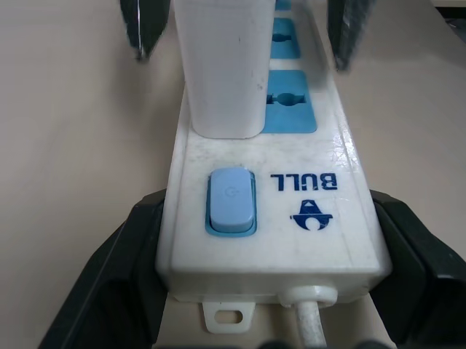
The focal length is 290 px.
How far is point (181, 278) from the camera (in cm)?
6.9
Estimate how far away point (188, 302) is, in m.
0.085
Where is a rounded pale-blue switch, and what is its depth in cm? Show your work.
Pixel: (231, 201)
Edge pixels: (210, 200), (253, 200)
Size in the image = 253 − 210 = 43 px
Real size ≈ 1.1 cm
Distance from the camera = focal length × real size / size in the image = 290 × 1.1 / 43 = 7.4 cm
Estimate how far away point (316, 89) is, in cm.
10.2
